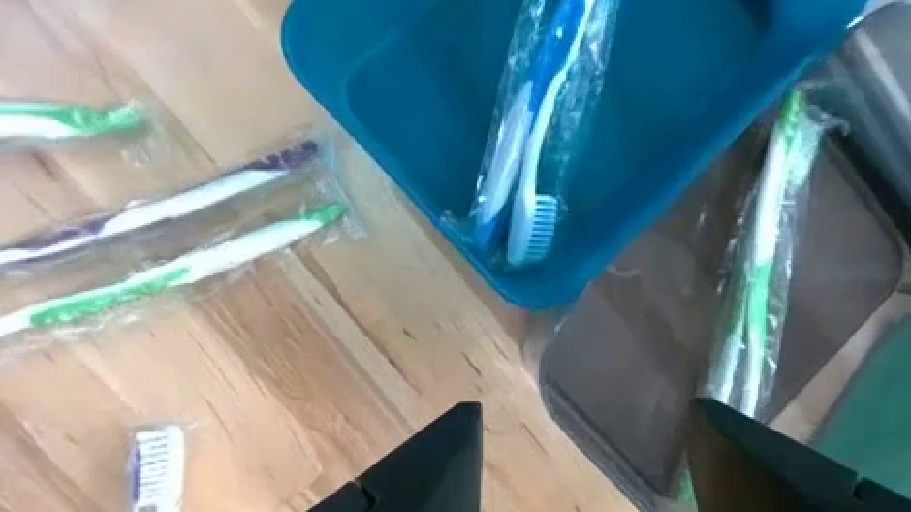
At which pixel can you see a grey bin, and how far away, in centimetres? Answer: [815, 334], 30.1 centimetres
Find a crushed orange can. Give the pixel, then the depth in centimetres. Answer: I don't see a crushed orange can.
